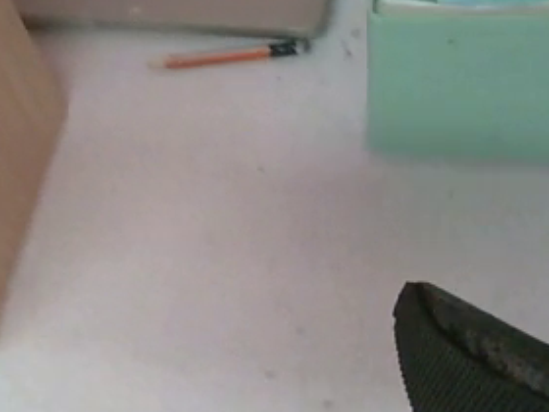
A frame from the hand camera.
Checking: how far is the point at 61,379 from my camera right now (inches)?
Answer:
12.8 in.
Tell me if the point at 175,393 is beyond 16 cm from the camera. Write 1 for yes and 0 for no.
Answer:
1
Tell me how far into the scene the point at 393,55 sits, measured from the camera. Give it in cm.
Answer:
31.0 cm.
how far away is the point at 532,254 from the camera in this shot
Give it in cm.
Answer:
34.0 cm.
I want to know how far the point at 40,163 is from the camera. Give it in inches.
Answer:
14.8 in.
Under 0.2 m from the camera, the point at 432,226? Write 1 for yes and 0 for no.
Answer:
0
